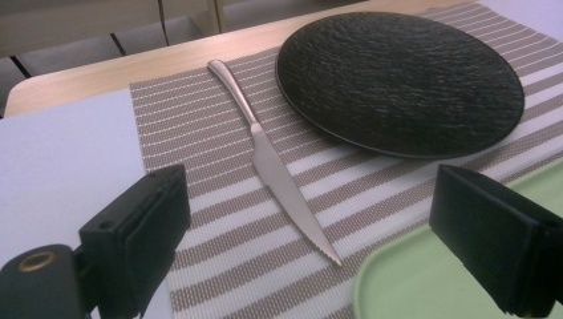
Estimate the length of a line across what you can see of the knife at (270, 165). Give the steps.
True size ≈ 2.0 cm
Edges: (258, 173), (281, 159)
Size in pixels = √((281 − 258)² + (173 − 159)²) = 27 px
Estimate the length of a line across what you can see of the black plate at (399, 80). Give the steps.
True size ≈ 20.2 cm
Edges: (276, 60), (524, 109)
Size in pixels = √((524 − 276)² + (109 − 60)²) = 253 px
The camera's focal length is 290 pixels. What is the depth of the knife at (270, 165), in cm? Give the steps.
Distance = focal length × true size ÷ size in pixels = 290 × 2.0 ÷ 27 = 21.5 cm
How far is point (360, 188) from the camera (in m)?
0.203
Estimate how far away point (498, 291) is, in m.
0.072
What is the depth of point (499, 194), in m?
0.074
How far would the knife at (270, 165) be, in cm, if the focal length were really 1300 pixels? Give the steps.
Distance = focal length × true size ÷ size in pixels = 1300 × 2.0 ÷ 27 = 96.3 cm
